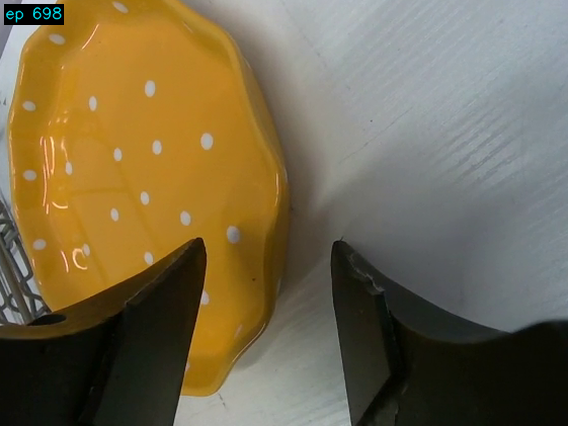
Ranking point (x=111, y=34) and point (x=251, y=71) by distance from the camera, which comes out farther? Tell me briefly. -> Point (x=111, y=34), by depth.
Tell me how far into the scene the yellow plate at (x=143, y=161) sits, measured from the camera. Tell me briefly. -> Approximately 190 millimeters.
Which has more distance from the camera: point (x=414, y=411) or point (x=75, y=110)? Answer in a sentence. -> Point (x=75, y=110) is farther.
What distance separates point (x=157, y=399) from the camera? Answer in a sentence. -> It's about 94 millimeters away.
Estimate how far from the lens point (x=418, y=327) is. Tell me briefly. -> Approximately 70 millimeters.
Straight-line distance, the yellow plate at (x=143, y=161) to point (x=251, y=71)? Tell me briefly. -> Just about 75 millimeters.
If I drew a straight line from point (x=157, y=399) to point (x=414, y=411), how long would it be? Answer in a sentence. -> They're about 61 millimeters apart.
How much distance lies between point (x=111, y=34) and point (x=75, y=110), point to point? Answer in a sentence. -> I'd say 48 millimeters.
